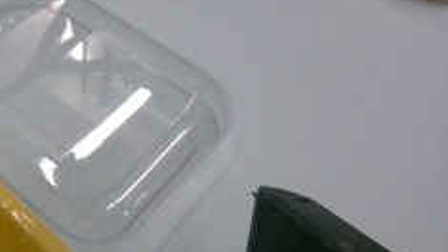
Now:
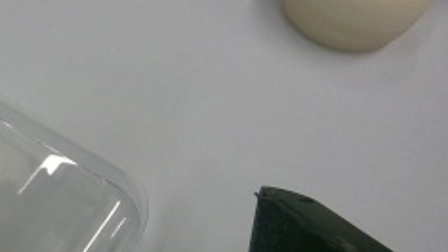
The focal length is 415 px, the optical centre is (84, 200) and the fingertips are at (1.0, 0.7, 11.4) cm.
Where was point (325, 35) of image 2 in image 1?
out of view
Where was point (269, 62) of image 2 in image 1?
[359, 5]
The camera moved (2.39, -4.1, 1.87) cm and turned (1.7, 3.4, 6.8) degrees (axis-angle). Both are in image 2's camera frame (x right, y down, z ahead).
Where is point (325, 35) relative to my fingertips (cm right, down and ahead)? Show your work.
Same point in image 1: out of view, so can't triangulate
Depth by eye ≈ 20.3 cm
Right of the camera ≈ 11.9 cm
Down from the camera ≈ -8.2 cm
Offset = (right, down, depth) - fingertips = (11.9, -8.2, 20.3) - (1.0, 0.7, 11.4) = (10.9, -8.9, 8.9) cm
Is that point where the fingertips would close? no
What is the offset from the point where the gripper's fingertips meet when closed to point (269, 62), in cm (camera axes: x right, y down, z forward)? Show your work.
Same point in image 1: (359, 5)
Lens distortion: small
Without the rotation = (359, 5) rotated by (-1.7, -3.4, -6.8) degrees = (299, -2)
Disparity in y = -2 - 62 = -64 px
Pixels from centre = -2 - 200 = -202 px
Depth = (focal length · move down - pixels from centre · move ahead) / disparity = (415 · (-4.1) - (-202) · 1.87) / (-64) = (-1701.5 - (-377.74)) / (-64) = -1323.76 / (-64) = 20.7 cm
Right of the camera = (x - centre x) · depth / focal length = (269 - 84) · 20.7 / 415 = 9.2 cm
Down from the camera = (y - centre y) · depth / focal length = (62 - 200) · 20.7 / 415 = -6.9 cm
Offset = (right, down, depth) - fingertips = (9.2, -6.9, 20.7) - (1.0, 0.7, 11.4) = (8.2, -7.6, 9.3) cm
Is that point where the fingertips would close? no
